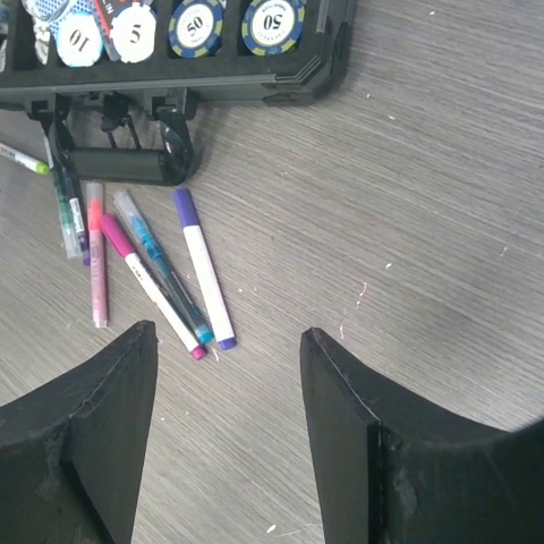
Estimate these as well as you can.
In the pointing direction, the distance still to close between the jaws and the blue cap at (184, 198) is 19.5 cm.
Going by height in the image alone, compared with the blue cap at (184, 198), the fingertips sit lower.
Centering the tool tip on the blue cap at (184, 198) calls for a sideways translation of 3.5 cm left.
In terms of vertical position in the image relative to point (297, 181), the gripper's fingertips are further down.
